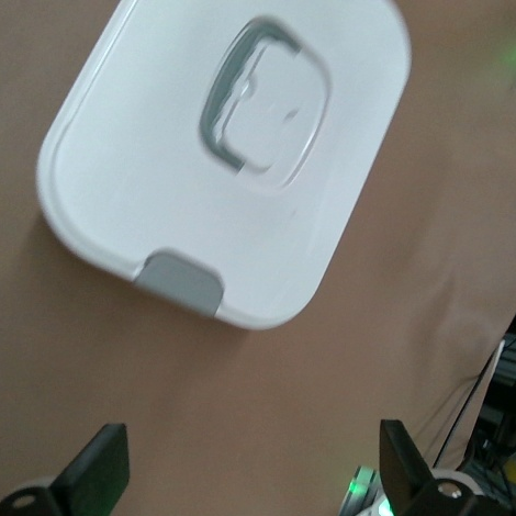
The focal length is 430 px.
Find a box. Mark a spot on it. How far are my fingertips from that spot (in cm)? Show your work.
Where the fingertips would meet: at (256, 429), depth: about 16.4 cm
Box: at (148, 187), depth: about 29.7 cm
Ahead = object depth - fingertip depth = 29.7 - 16.4 = 13.3 cm
Right of the fingertips: about -8.4 cm
Down from the fingertips: about -11.9 cm
Distance = sqrt(ahead^2 + right^2 + down^2) = sqrt(13.3^2 + (-8.4)^2 + (-11.9)^2) = 19.7 cm
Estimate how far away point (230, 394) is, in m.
0.52
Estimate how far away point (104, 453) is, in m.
0.13
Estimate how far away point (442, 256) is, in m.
0.70
